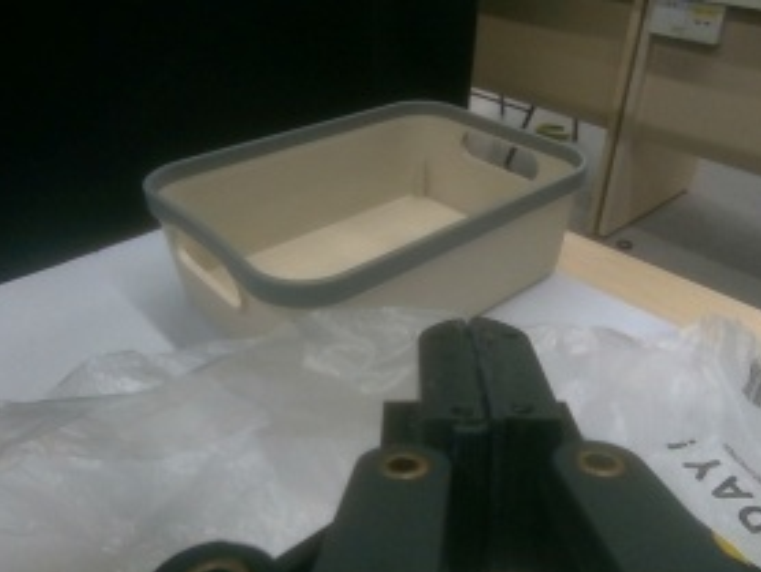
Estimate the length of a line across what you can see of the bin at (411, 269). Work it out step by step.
True span ≈ 27.0 cm
Edges: (166, 232), (572, 195)
Span in pixels = √((572 − 166)² + (232 − 195)²) = 408 px
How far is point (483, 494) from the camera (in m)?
0.080
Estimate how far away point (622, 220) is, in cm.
190.5
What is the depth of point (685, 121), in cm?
154.3
